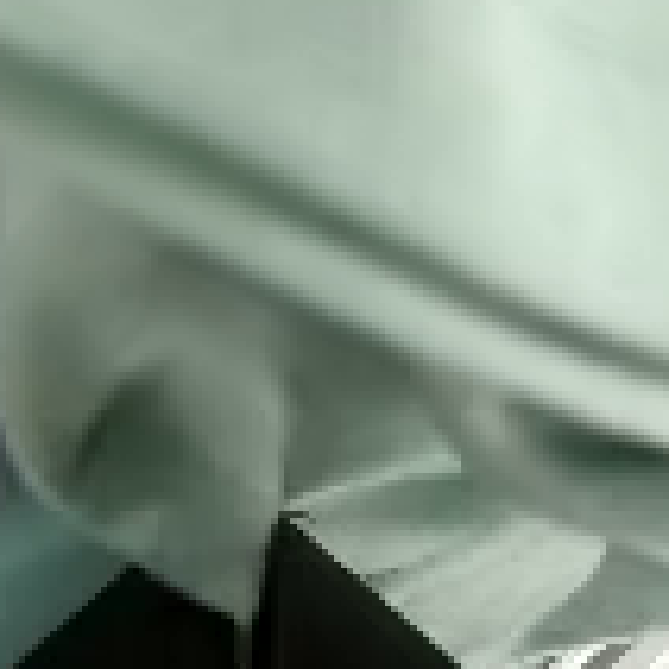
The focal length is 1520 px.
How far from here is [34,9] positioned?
0.369 feet

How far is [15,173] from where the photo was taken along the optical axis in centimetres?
12.4

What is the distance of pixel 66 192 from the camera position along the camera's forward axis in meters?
0.127

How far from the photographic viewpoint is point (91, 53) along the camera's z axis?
11.7cm

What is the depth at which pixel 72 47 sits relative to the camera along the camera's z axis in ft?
0.380

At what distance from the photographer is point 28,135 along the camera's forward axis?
12.0 cm
